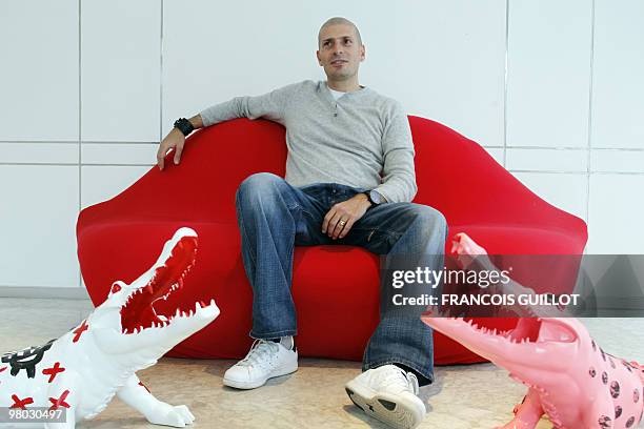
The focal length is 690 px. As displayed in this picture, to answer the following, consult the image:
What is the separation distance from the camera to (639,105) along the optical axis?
3.21m

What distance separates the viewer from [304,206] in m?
2.02

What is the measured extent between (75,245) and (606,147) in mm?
2550

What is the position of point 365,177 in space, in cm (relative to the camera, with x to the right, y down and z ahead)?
(15, -12, 230)

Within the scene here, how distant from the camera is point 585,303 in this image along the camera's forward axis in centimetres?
319

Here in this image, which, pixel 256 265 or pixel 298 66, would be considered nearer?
pixel 256 265

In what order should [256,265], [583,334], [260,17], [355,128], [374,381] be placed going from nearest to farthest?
[583,334]
[374,381]
[256,265]
[355,128]
[260,17]

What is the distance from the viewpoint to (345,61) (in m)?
2.44

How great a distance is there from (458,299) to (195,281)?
73 centimetres

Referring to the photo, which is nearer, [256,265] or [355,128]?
[256,265]

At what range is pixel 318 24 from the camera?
10.4ft

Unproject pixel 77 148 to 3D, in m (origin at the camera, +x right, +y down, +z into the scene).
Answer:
(-1.16, -0.31, 3.26)

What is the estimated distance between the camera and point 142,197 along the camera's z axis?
2.46 metres

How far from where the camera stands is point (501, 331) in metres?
1.22

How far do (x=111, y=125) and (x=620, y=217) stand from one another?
2438 mm

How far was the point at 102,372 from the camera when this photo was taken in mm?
1349

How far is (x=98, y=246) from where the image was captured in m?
2.05

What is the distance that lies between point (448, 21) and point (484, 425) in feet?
6.99

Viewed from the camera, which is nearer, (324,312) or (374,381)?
(374,381)

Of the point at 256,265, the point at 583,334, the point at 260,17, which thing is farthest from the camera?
the point at 260,17

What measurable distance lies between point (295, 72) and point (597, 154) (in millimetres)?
1459

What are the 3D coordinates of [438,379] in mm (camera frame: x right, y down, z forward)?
(322, 456, 1908)

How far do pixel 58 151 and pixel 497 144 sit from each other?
2.07 meters
